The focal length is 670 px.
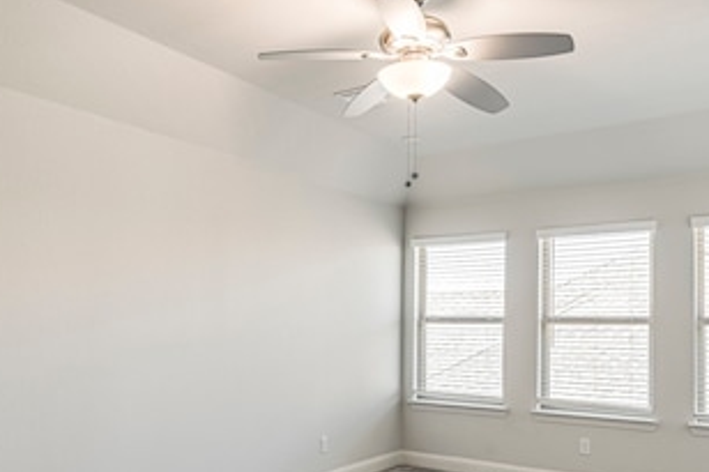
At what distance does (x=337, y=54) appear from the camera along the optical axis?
108 inches

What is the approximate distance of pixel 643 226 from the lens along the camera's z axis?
5.17 m

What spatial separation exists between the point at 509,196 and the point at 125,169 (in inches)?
128

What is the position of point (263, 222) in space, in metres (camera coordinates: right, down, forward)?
(-0.64, -0.08, 4.85)

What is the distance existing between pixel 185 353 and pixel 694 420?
369cm

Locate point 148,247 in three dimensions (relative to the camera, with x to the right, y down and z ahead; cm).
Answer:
(-122, 9, 404)

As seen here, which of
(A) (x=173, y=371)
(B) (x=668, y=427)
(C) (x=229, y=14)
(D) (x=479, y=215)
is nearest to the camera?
(C) (x=229, y=14)

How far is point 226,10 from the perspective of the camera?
10.6 feet

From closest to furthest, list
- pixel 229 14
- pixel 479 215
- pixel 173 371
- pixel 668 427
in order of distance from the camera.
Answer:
1. pixel 229 14
2. pixel 173 371
3. pixel 668 427
4. pixel 479 215

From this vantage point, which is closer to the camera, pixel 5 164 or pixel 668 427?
pixel 5 164

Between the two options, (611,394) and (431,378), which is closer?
(611,394)

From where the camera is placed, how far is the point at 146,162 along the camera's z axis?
407 centimetres

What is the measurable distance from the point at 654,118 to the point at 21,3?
3.73m

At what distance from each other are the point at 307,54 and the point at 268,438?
2926 mm

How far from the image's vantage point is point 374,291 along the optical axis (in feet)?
19.4

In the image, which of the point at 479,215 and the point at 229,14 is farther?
the point at 479,215

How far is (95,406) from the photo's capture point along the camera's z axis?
3650 millimetres

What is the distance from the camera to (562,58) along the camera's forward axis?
3.67 metres

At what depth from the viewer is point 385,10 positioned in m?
2.61

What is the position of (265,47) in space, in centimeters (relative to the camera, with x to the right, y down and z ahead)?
(-45, -94, 363)

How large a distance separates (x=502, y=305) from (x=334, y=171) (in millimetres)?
1898

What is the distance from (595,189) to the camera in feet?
17.8

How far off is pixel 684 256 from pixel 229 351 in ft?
11.2
